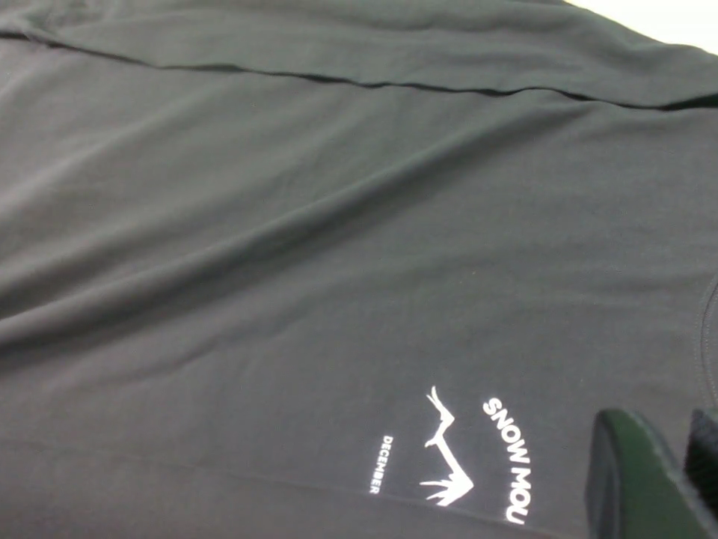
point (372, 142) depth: 448 millimetres
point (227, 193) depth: 439 millimetres
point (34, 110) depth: 500 millimetres
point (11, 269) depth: 430 millimetres
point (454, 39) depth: 492 millimetres
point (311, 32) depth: 512 millimetres
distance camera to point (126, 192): 449 millimetres
